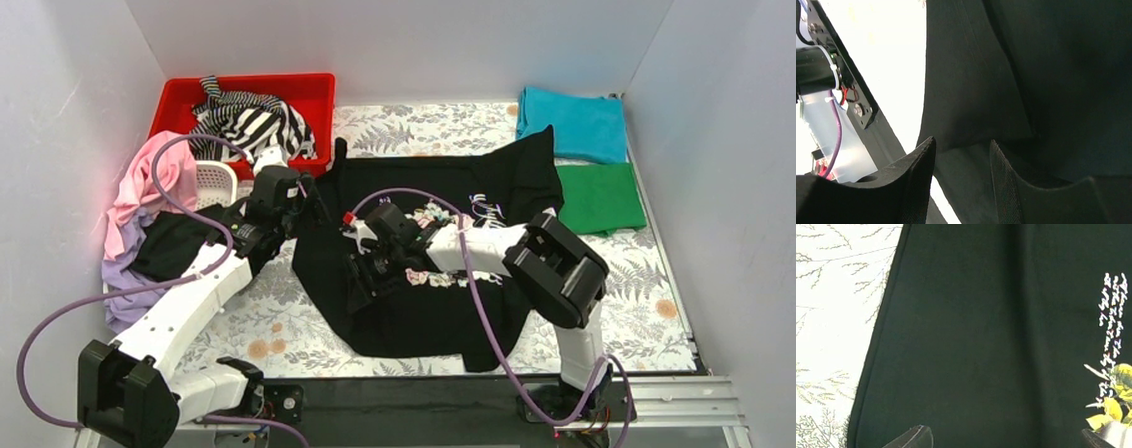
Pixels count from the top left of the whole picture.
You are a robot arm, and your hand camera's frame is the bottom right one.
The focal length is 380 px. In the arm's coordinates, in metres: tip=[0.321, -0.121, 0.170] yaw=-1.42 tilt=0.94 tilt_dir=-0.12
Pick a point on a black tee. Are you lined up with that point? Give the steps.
Black tee: pixel (993, 330)
Where the gripper would land if lowered straight down: (934, 417)
Offset right in the picture ≈ 0.046 m
Offset up in the picture ≈ 0.069 m
Picture right, in the arm's axes = (cos(yaw), sin(yaw)) = (cos(-1.42), sin(-1.42)) = (0.150, -0.989)
Picture up, in the arm's axes = (-sin(yaw), cos(yaw)) = (0.989, 0.150)
Move = offset right × picture right + offset up × picture up = 0.046 × (0.150, -0.989) + 0.069 × (0.989, 0.150) = (0.075, -0.035) m
Goal = tip + move = (0.321, -0.121) + (0.075, -0.035) = (0.396, -0.156) m
Length of the move = √(0.075² + (-0.035)²) = 0.083 m
Lined up (within 0.02 m)? 0.083 ≥ 0.02, so no
